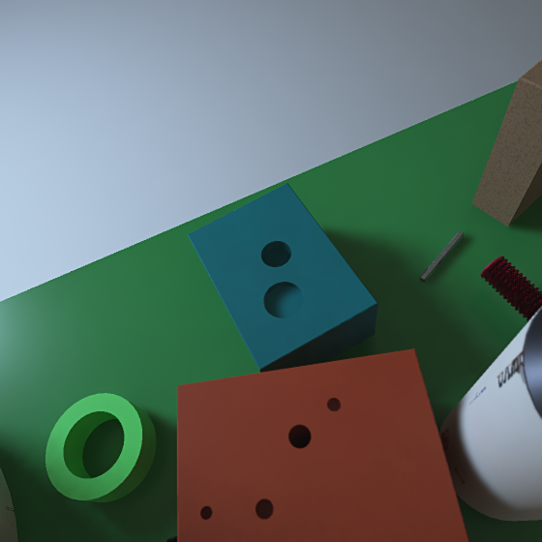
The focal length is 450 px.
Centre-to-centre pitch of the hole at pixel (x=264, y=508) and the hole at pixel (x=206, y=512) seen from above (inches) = 0.8 inches
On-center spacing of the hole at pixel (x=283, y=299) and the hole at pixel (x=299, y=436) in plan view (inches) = 2.7 inches
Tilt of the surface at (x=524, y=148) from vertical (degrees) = 0°
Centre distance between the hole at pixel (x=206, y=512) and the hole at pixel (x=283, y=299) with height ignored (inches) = 3.9 inches
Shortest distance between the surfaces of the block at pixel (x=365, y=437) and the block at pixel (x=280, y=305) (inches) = 0.4 inches
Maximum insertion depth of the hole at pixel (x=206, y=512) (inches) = 0.2 inches
